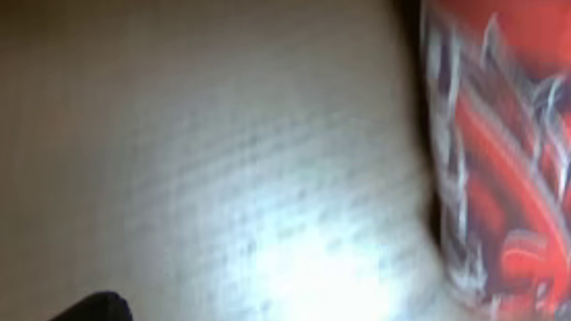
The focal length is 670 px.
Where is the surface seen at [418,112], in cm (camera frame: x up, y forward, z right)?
(1.2, 17.4, 3.5)

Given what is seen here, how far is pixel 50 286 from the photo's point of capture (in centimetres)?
17.2

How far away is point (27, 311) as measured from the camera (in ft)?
0.569

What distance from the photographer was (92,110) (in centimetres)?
16.1

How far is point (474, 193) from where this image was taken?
149mm

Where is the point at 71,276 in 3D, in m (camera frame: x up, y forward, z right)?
(-0.027, 0.172, -0.049)

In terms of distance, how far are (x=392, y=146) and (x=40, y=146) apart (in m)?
0.083

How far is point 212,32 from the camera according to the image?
0.159m

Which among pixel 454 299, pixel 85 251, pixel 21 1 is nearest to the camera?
pixel 21 1

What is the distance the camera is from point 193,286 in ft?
0.585

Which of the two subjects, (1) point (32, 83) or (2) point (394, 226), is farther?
(2) point (394, 226)

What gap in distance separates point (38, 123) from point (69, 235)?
1.09 inches

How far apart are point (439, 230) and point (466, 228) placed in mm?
26

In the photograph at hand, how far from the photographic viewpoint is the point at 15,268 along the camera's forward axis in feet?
0.556

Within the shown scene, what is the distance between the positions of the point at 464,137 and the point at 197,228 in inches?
2.78

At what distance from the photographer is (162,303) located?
0.585 feet

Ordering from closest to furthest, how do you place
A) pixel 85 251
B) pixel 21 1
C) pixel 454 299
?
pixel 21 1, pixel 85 251, pixel 454 299

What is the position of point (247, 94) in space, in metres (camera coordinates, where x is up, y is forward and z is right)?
(0.016, 0.165, -0.009)

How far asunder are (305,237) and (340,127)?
3.0 centimetres

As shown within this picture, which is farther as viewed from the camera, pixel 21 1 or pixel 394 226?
pixel 394 226

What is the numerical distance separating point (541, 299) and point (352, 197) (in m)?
0.053

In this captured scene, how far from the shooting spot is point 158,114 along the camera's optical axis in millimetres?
163
